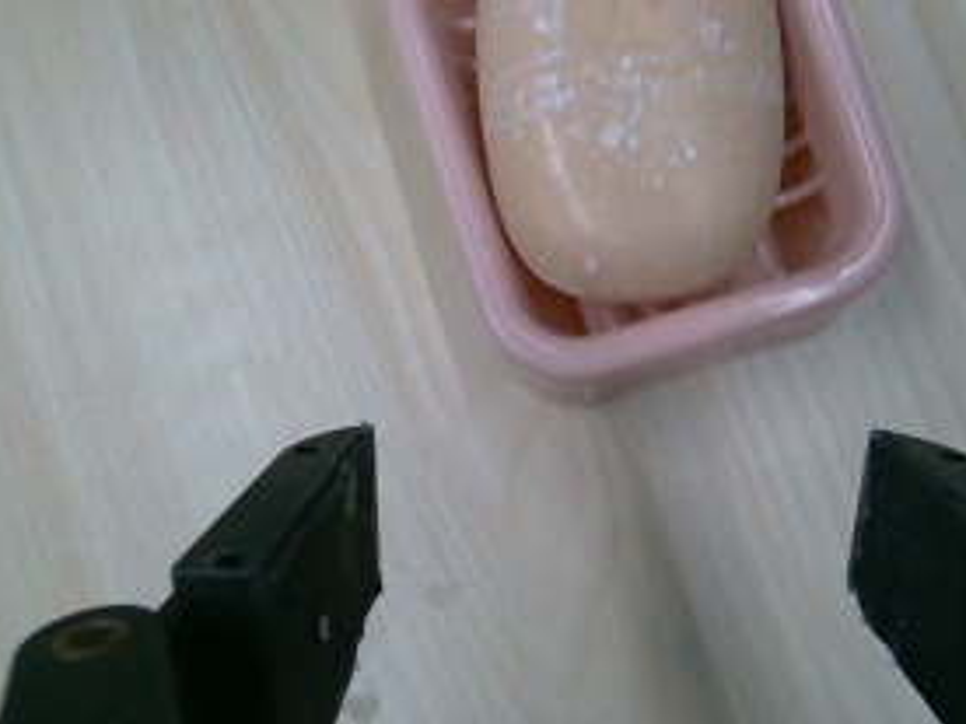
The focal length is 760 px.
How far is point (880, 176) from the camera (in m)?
0.146
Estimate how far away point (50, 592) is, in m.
0.182
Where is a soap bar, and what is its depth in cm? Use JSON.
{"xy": [631, 85], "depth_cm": 13.6}
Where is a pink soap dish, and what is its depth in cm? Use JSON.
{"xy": [586, 348], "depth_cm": 14.6}
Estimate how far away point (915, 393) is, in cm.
17.4
